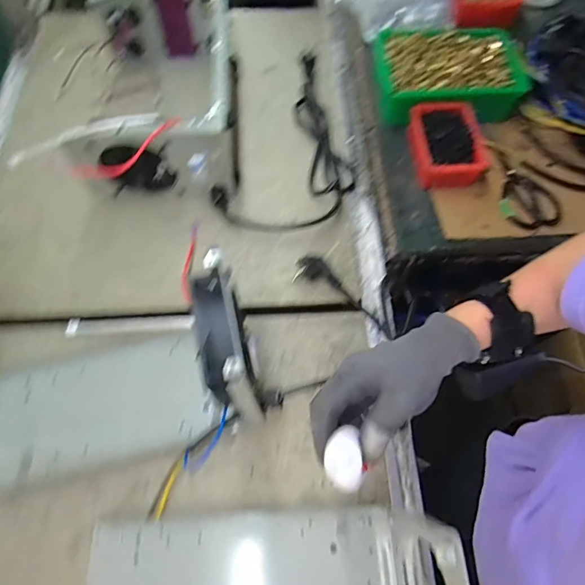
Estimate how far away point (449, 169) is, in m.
0.674
